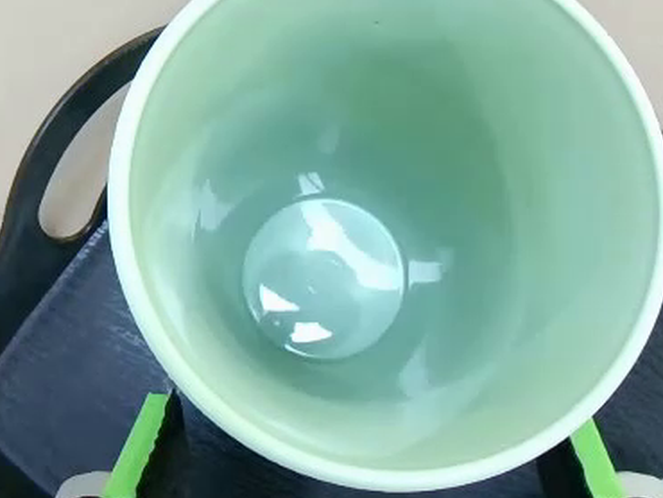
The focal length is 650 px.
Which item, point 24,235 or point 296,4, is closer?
point 296,4

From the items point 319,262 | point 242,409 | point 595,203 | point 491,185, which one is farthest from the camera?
point 319,262

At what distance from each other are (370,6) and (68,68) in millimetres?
186

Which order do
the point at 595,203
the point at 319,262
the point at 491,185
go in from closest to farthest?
the point at 595,203 → the point at 491,185 → the point at 319,262

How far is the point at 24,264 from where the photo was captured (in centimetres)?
22.5

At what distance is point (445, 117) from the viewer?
0.441 feet

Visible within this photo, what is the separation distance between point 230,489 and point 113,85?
15.8 cm

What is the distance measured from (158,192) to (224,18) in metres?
0.030

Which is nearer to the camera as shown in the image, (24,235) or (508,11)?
(508,11)

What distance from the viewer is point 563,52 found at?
10.4cm

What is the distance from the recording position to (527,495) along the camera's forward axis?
0.248 meters

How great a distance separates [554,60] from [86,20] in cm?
22.0

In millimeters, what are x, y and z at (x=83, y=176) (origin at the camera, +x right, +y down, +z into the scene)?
(-101, -29, 249)

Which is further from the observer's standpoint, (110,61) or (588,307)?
(110,61)

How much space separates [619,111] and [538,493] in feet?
0.648

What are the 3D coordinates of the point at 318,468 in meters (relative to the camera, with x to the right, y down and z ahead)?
(-0.002, 0.030, 0.086)

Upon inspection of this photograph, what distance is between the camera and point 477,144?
0.439ft

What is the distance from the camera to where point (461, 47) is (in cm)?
12.0

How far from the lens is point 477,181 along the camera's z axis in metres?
0.140

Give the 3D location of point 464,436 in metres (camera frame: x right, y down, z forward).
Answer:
(0.021, 0.030, 0.100)

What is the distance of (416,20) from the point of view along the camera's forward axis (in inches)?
4.62

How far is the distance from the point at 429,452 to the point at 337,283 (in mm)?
109

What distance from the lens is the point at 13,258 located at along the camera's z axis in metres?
0.221
